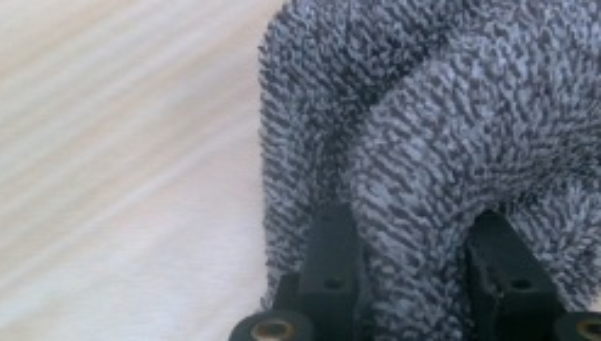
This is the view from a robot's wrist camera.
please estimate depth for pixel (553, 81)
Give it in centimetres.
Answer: 7.8 cm
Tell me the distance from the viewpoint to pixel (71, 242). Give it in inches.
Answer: 5.6 in
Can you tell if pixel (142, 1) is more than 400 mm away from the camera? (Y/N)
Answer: N
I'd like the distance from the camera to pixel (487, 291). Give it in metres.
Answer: 0.066 m
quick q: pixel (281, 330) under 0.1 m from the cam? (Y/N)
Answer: Y
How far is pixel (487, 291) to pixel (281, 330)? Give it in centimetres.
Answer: 2.7 cm
